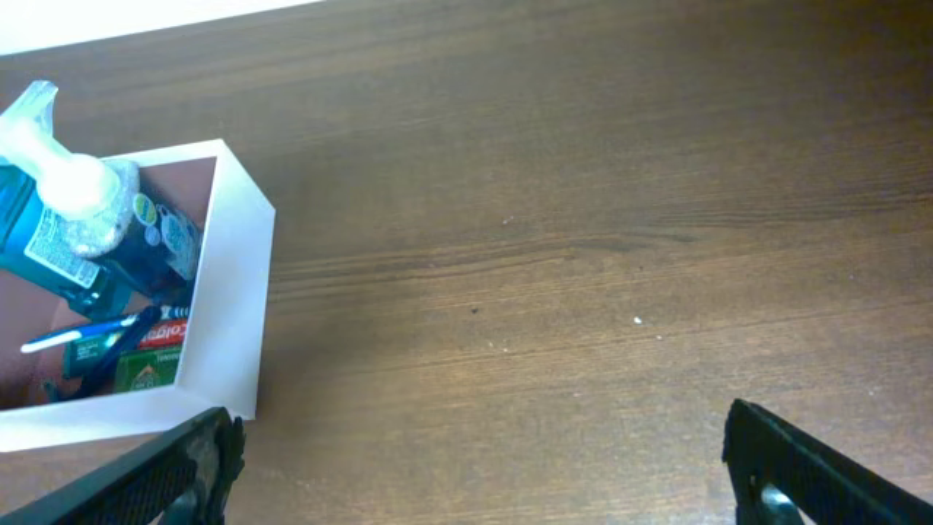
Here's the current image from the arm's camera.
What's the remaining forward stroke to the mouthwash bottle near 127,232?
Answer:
That'd be 0.23m.
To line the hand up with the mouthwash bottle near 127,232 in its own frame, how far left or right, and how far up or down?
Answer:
You'd move 0.23m left and 0.05m down.
